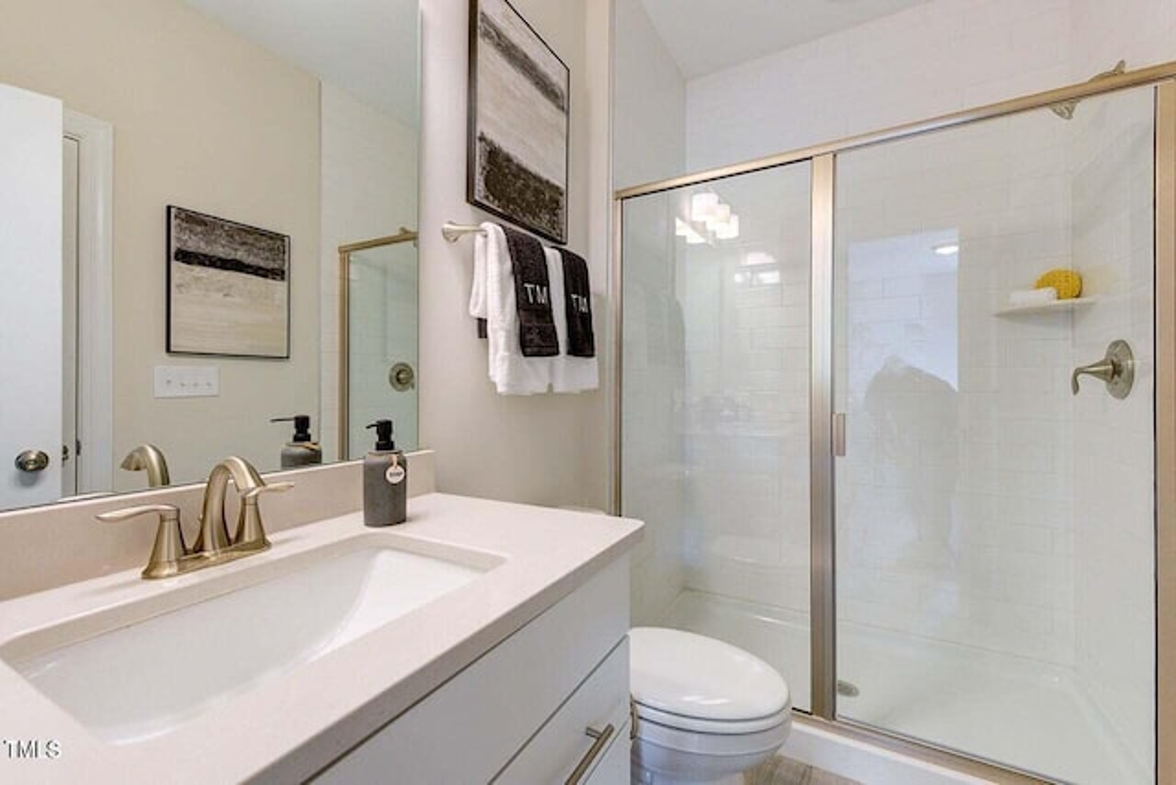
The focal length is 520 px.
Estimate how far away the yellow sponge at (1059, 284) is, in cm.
173.1
